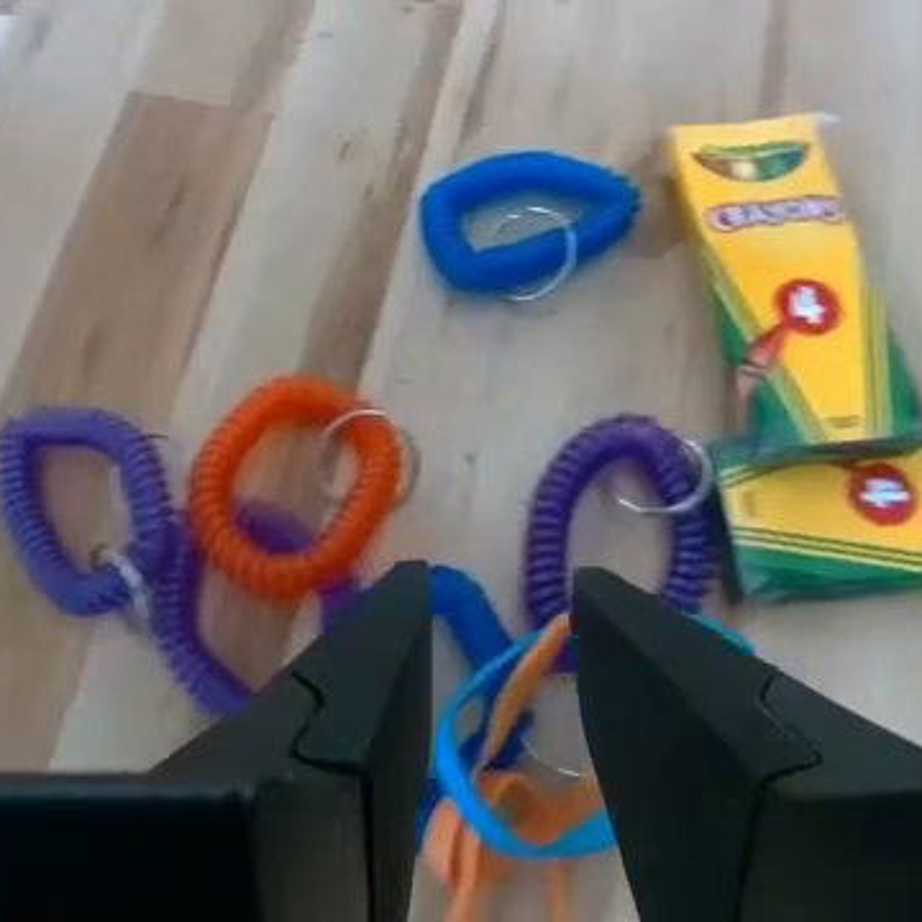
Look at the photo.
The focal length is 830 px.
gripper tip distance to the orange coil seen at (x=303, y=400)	10 centimeters.
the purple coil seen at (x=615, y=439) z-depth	19 centimeters.
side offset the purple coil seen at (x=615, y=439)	Right 4 centimeters.
